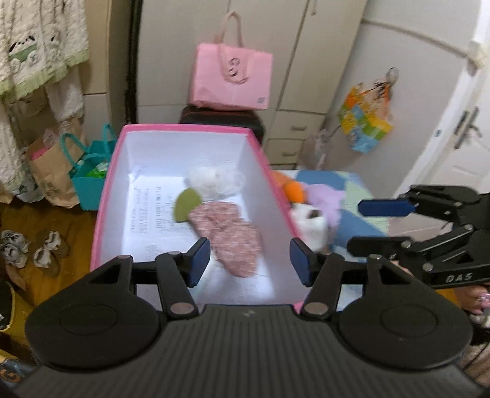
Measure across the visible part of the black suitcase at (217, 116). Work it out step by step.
Real span: about 36.3 cm
Opposite edges: (183, 108), (264, 129)
Span in pixels = sqrt((264 - 183)^2 + (129 - 108)^2) = 84 px
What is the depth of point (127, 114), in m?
1.147
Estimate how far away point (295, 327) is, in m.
0.051
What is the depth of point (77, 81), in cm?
76.1
